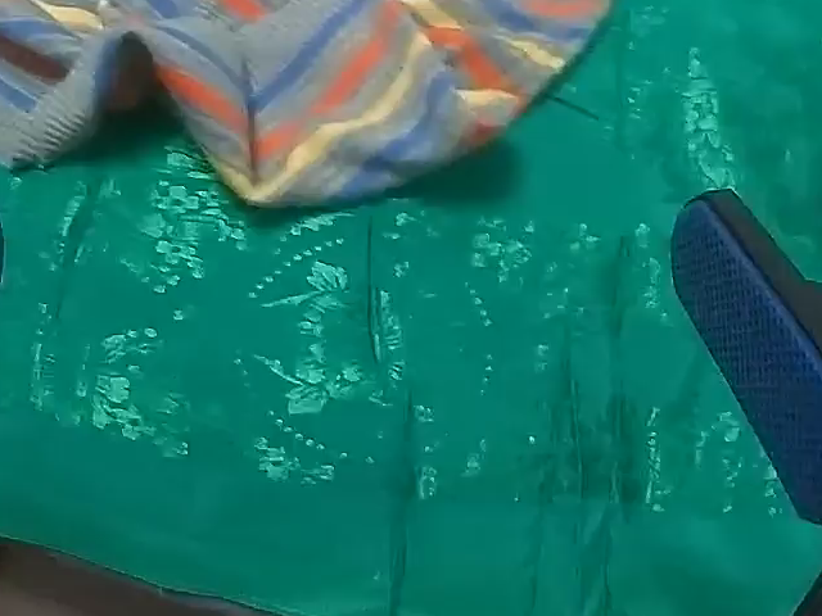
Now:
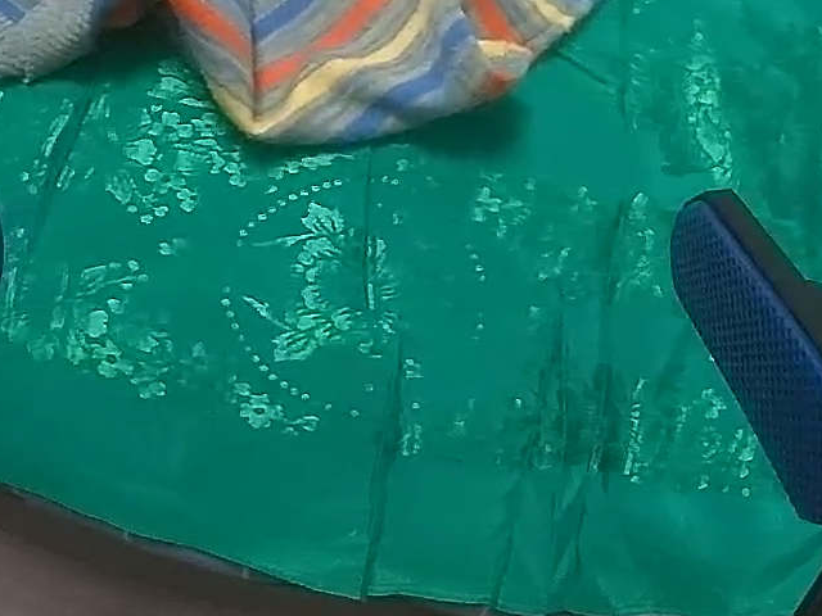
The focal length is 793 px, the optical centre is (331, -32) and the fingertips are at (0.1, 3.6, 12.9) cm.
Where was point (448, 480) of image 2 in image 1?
[466, 520]
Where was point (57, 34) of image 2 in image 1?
[65, 120]
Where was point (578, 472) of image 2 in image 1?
[598, 504]
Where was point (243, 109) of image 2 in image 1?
[242, 179]
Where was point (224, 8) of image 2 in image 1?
[217, 84]
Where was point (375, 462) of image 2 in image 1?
[393, 506]
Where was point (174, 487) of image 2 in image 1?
[198, 538]
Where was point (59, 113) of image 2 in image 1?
[74, 194]
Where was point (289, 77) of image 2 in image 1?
[285, 144]
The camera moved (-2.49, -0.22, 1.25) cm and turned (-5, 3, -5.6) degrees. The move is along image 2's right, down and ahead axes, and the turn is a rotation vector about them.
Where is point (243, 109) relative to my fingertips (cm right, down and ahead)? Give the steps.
Match in image 1: (242, 179)
Lens distortion: small
Corrected for the turn = (242, 179) rotated by (5, -3, 5.6) degrees = (185, 96)
Disparity in x = 185 − 243 = -58 px
Pixels from centre = 185 − 331 = -146 px
Depth = (focal length × move right − pixels from centre × move ahead) / disparity = (793 × (-2.49) − (-146) × 1.25) / (-58) = (-1974.57 − (-182.5)) / (-58) = -1792.07 / (-58) = 30.9 cm
Right of the camera = (x − centre x) × depth / focal length = (243 − 331) × 30.9 / 793 = -3.4 cm
Down from the camera = (y − centre y) × depth / focal length = (109 − (-32)) × 30.9 / 793 = 5.5 cm
Offset = (right, down, depth) − fingertips = (-3.4, 5.5, 30.9) − (0.1, 3.6, 12.9) = (-3.5, 1.9, 18.0) cm
Between the fingers? no
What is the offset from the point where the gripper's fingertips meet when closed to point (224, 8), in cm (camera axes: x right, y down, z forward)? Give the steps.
Match in image 1: (217, 84)
Lens distortion: small
Corrected for the turn = (217, 84) rotated by (5, -3, 5.6) degrees = (168, 1)
Disparity in x = 168 − 224 = -56 px
Pixels from centre = 168 − 331 = -163 px
Depth = (focal length × move right − pixels from centre × move ahead) / disparity = (793 × (-2.49) − (-163) × 1.25) / (-56) = (-1974.57 − (-203.75)) / (-56) = -1770.82 / (-56) = 31.6 cm
Right of the camera = (x − centre x) × depth / focal length = (224 − 331) × 31.6 / 793 = -4.3 cm
Down from the camera = (y − centre y) × depth / focal length = (8 − (-32)) × 31.6 / 793 = 1.6 cm
Offset = (right, down, depth) − fingertips = (-4.3, 1.6, 31.6) − (0.1, 3.6, 12.9) = (-4.4, -2.0, 18.7) cm
Between the fingers? no
